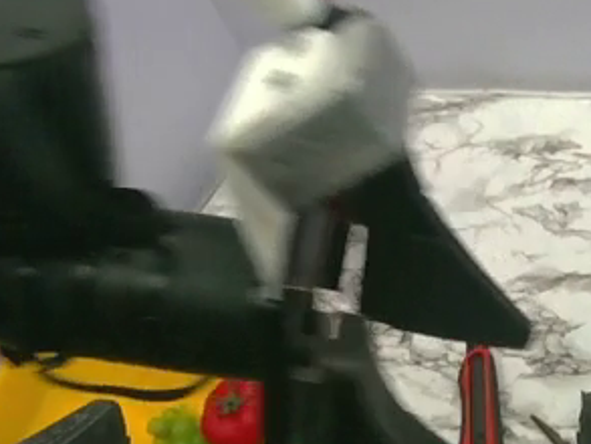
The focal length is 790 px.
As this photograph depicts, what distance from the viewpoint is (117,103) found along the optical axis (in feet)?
3.209

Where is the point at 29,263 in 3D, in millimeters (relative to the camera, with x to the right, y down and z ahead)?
(-82, 14, 257)

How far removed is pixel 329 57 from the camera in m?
0.199

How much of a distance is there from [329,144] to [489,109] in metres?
0.730

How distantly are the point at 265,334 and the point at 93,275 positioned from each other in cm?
5.9

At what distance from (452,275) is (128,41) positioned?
0.750 metres

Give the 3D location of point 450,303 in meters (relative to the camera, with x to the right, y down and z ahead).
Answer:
(0.065, 0.034, 0.324)

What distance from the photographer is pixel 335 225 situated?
0.861ft

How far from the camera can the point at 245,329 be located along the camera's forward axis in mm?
252

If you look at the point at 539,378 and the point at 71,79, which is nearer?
the point at 71,79

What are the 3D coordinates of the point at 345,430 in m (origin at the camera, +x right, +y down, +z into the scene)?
(0.015, 0.060, 0.223)

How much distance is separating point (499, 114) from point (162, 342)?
2.312 ft

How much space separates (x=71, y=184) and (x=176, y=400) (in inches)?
23.13

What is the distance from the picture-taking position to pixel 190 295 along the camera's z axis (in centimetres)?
25.2

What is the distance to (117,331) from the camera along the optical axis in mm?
258

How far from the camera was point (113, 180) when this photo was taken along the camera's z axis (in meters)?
0.253

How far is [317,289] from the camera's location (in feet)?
0.774

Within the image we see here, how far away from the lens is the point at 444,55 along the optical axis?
3.067 ft

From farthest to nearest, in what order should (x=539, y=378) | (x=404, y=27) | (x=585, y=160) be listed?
(x=404, y=27)
(x=585, y=160)
(x=539, y=378)

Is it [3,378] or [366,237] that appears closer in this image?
[366,237]

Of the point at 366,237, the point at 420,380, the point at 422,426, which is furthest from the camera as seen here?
the point at 420,380

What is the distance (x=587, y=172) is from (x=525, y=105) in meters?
0.140

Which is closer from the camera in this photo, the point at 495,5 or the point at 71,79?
the point at 71,79
